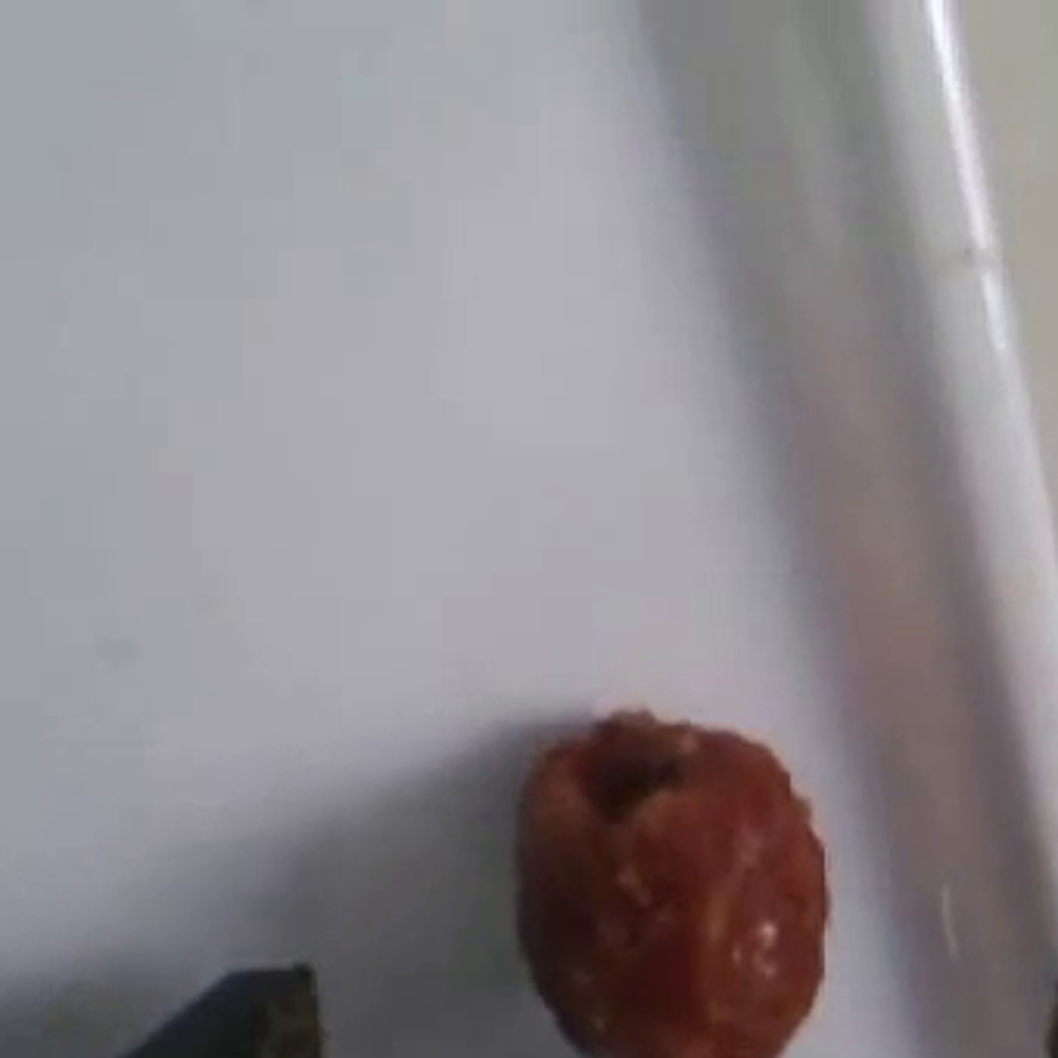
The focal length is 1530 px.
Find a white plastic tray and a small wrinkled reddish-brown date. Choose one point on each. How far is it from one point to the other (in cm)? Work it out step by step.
White plastic tray: at (244, 412), depth ≈ 11.6 cm
Small wrinkled reddish-brown date: at (673, 872), depth ≈ 11.1 cm
Difference across the image ≈ 4.7 cm
Depth difference = 11.6 − 11.1 = 0.5 cm
Distance = √(difference across the image² + depth difference²) = √(4.7² + 0.5²) = 4.7 cm
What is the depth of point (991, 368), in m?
0.120
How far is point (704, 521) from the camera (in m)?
0.126
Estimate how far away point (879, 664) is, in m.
0.133
